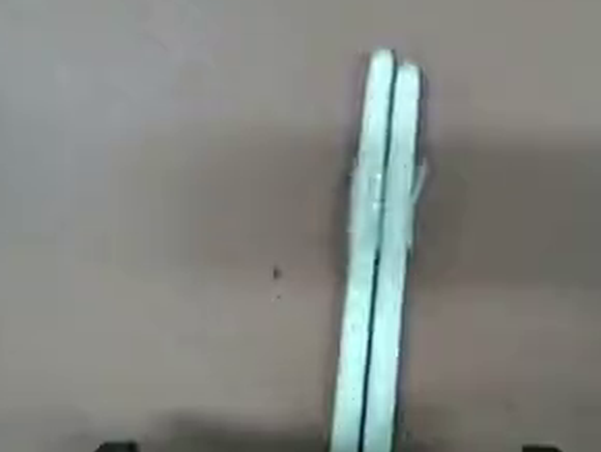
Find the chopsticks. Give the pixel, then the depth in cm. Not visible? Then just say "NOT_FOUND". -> (x=376, y=324), 16.8 cm
